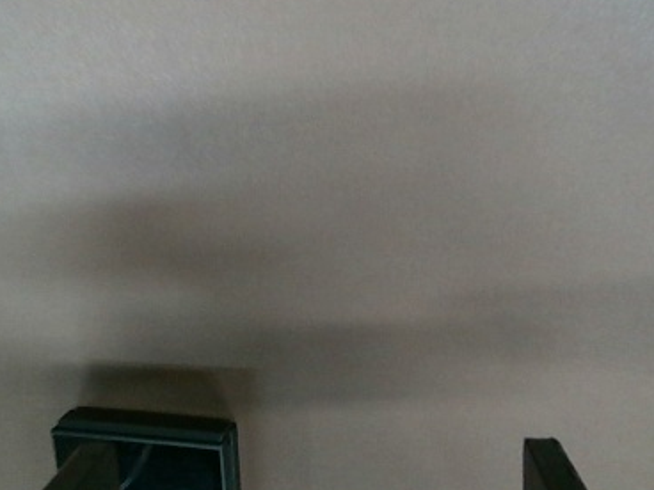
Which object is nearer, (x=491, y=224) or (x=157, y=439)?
(x=491, y=224)

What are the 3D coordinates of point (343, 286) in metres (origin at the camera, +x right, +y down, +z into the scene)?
(0.006, 0.015, 0.250)

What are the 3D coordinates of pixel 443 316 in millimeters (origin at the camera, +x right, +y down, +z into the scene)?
(41, 25, 244)

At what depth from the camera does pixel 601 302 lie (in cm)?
23.0

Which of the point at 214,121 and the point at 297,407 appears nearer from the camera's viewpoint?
the point at 214,121

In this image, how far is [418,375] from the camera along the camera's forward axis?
0.252m

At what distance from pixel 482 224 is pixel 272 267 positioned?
77 millimetres

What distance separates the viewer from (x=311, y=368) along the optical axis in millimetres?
261

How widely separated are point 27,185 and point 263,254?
0.096 metres

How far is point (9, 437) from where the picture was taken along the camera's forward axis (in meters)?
0.302

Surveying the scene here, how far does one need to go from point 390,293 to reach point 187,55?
4.33 inches

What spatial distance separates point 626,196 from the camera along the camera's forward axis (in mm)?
219

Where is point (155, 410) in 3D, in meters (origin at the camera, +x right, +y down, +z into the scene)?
(-0.068, 0.066, 0.282)

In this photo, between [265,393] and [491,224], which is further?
[265,393]

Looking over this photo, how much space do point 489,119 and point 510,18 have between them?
0.033m

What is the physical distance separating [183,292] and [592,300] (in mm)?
148

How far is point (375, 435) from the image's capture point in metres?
0.263

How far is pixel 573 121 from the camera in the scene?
216mm

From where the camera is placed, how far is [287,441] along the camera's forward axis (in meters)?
0.272

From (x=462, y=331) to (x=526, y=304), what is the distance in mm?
24

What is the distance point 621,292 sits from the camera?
0.227 meters
